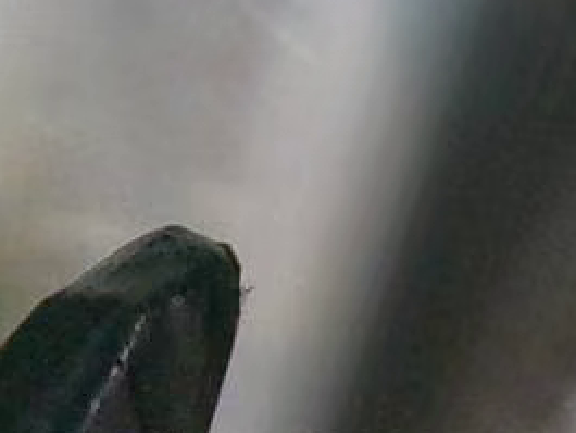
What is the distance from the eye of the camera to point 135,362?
0.244 ft

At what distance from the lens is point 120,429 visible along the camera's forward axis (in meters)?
0.072

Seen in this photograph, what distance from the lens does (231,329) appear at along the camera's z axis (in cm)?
10.2

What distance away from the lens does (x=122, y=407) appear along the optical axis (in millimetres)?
72

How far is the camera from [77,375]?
70 mm
